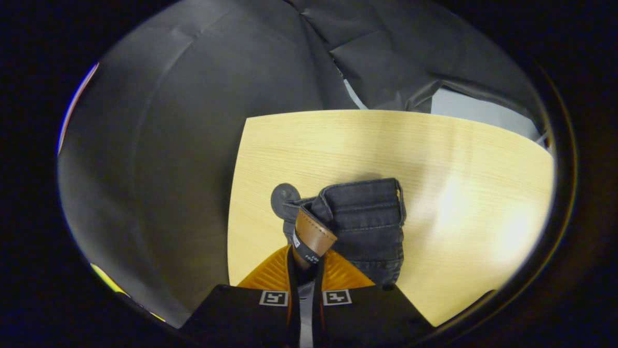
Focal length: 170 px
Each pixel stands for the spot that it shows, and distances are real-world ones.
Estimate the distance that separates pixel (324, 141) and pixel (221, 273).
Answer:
About 14.2 in
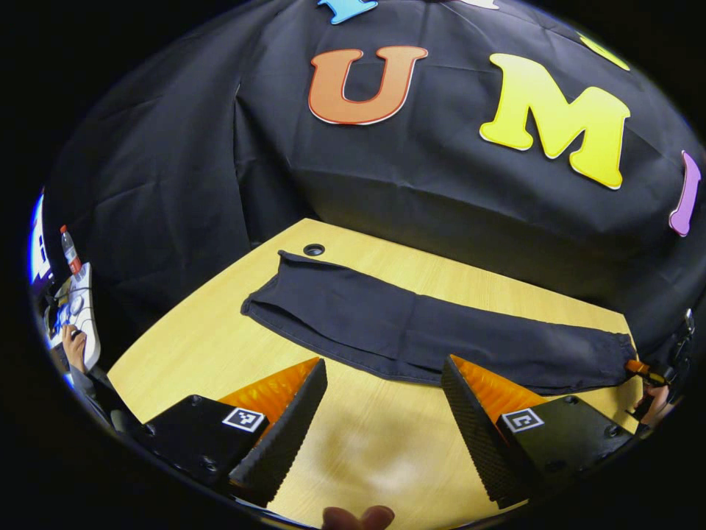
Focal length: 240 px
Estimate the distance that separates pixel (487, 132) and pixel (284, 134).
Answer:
About 20.9 in
